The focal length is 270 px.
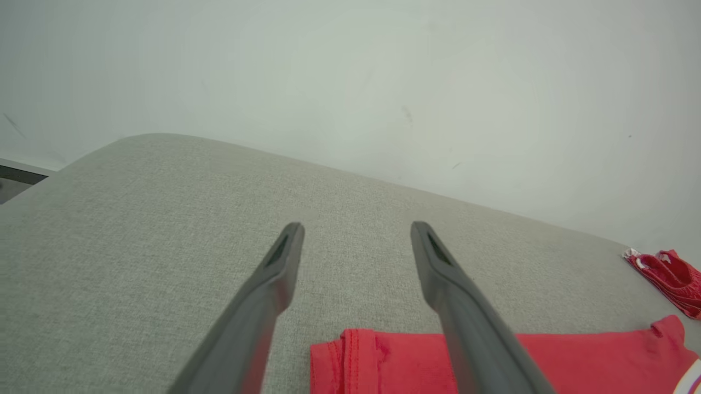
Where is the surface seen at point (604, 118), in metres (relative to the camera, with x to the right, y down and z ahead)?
(0.569, -0.154, 0.578)

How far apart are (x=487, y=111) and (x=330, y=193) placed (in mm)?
412

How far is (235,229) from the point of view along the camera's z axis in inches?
10.37

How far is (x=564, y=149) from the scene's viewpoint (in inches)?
24.19

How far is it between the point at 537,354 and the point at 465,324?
0.22m

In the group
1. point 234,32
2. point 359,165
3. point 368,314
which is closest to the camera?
point 368,314

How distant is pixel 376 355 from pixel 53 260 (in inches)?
9.85

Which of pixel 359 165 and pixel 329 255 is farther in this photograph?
pixel 359 165

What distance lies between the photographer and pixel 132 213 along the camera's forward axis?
9.93 inches

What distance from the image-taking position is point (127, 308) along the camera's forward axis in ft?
0.59

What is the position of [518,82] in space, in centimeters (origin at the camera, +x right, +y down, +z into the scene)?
(33.8, -21.0, 53.1)

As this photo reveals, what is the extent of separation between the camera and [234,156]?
0.39m

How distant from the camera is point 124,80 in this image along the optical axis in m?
0.49

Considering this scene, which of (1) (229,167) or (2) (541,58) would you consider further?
(2) (541,58)

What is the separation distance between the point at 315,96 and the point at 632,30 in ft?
2.00

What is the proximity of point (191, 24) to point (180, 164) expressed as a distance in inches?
10.83

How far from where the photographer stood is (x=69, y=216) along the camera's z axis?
0.23 m

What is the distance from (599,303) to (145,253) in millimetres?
443

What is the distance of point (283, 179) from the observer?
360 millimetres

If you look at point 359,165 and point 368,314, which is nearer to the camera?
point 368,314

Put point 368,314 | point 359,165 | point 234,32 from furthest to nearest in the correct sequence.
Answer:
point 359,165
point 234,32
point 368,314

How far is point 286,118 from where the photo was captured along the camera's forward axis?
0.55 m

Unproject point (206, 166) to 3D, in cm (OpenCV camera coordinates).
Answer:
(-18.3, -2.8, 34.9)
